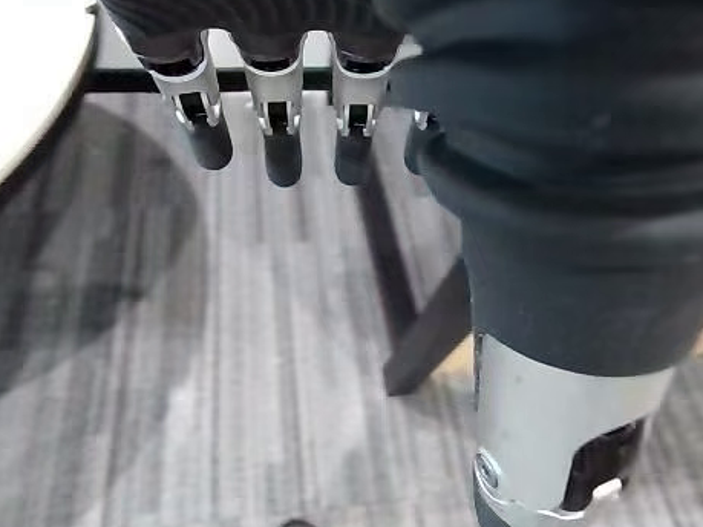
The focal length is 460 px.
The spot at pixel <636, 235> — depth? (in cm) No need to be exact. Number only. 6
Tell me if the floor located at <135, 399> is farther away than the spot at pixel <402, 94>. yes
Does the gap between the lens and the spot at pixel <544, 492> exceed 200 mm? no
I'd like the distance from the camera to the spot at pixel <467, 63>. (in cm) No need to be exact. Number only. 6
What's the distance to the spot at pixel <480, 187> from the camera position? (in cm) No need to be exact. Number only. 7
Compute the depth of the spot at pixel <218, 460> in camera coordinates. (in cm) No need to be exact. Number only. 61
